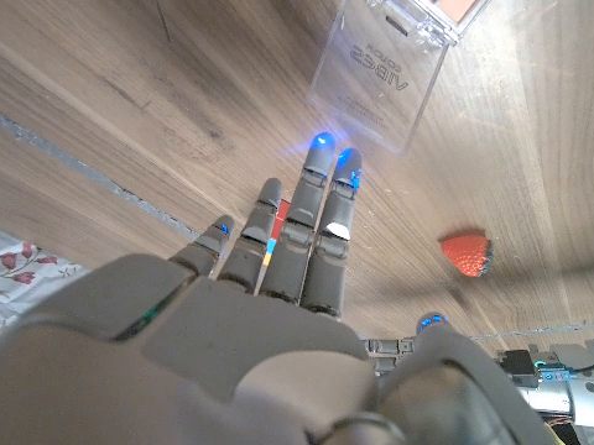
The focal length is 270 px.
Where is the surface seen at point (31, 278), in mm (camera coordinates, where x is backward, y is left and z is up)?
(-434, 416, -82)

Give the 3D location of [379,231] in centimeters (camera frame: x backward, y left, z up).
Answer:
(-32.1, -9.7, -1.1)

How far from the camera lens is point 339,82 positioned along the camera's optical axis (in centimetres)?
20.0

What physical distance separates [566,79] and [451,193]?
0.107 m

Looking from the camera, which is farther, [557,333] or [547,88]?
[557,333]

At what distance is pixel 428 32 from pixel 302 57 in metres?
0.079

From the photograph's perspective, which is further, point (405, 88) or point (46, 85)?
point (46, 85)

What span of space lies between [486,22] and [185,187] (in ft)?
0.922

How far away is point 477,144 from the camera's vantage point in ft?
0.732

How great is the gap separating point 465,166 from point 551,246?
6.73 inches

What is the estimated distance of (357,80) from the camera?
0.649ft

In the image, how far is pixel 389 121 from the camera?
21.8 cm

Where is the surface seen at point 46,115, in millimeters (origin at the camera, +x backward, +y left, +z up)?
(-252, 223, 88)

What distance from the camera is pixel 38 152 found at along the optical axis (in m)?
0.289

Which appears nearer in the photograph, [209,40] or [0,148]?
[209,40]

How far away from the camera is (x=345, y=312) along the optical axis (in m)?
0.516

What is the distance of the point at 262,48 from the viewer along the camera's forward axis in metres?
0.189

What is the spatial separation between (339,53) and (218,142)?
0.125 meters

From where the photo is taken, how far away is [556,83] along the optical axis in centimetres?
18.4

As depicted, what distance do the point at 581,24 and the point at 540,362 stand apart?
293 mm

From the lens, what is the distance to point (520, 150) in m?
0.223

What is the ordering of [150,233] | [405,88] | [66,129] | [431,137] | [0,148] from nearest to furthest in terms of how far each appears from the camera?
[405,88] → [431,137] → [66,129] → [0,148] → [150,233]

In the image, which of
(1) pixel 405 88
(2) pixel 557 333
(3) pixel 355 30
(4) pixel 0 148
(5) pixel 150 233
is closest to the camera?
(3) pixel 355 30
